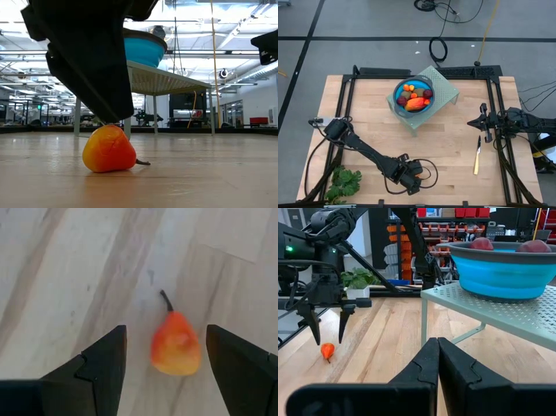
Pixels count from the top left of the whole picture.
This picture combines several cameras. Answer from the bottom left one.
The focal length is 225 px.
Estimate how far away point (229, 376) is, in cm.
8.3
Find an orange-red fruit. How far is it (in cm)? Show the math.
Pixel: (175, 346)
Endpoints: (176, 311), (176, 375)
Span in pixels = 375 - 311 = 64 px
Actual span ≈ 3.6 cm
Depth = focal length * actual span / span in pixels = 225 * 3.6 / 64 = 12.7 cm
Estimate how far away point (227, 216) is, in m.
0.15
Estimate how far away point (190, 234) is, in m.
0.15
